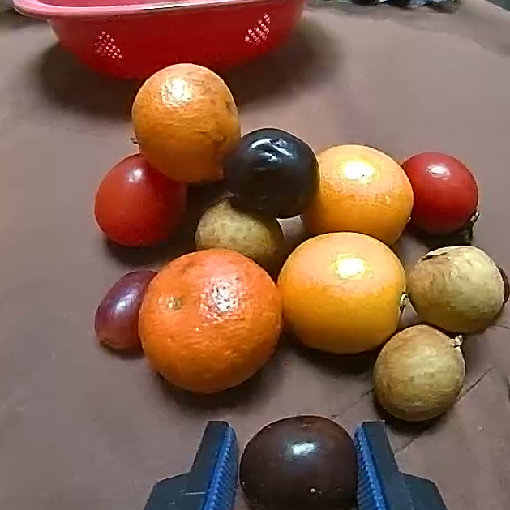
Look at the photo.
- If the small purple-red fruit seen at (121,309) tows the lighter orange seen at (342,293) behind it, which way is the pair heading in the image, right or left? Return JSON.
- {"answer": "left"}
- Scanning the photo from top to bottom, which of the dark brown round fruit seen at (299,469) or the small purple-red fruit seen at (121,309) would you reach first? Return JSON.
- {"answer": "the small purple-red fruit"}
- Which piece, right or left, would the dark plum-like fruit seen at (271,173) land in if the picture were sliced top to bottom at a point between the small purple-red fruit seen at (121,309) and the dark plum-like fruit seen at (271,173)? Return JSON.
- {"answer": "right"}
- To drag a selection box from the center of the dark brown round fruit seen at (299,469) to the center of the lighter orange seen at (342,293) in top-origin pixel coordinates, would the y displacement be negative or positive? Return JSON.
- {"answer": "negative"}
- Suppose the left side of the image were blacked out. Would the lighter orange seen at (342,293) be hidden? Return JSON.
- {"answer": "no"}
